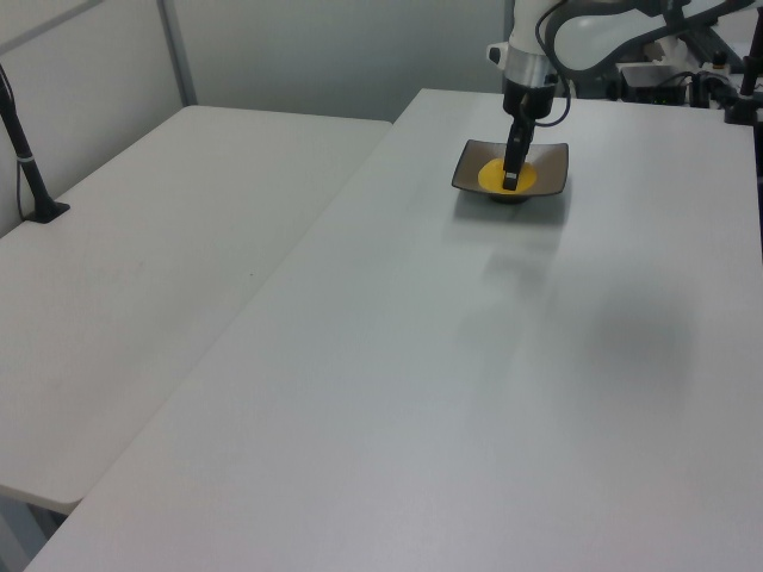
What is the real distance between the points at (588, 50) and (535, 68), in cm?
14.3
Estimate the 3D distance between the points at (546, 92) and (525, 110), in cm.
4.0
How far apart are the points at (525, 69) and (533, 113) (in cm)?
7.3
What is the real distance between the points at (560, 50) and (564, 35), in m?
0.02
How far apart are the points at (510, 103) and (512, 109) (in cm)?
0.9
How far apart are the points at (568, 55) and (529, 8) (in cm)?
12.6
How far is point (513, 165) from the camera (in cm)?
113.5
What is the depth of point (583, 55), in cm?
91.8
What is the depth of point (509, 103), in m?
1.11
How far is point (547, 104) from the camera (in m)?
1.10
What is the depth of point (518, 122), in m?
1.11
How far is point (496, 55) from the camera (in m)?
1.12
